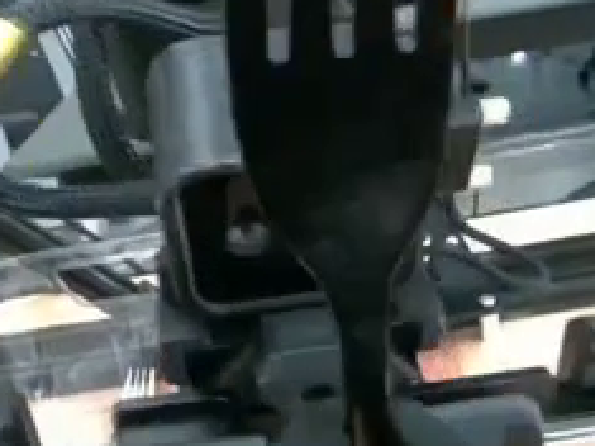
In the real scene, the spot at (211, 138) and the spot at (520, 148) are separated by 3455 millimetres, point to point.
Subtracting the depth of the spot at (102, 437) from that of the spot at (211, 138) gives -324 millimetres.
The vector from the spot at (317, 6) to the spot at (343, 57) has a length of 7 millimetres.
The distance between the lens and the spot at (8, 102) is 2070 millimetres.
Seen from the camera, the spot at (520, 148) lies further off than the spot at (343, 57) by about 3368 millimetres.
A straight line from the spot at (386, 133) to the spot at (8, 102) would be 2117 millimetres long.
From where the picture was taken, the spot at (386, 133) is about 104 millimetres away.
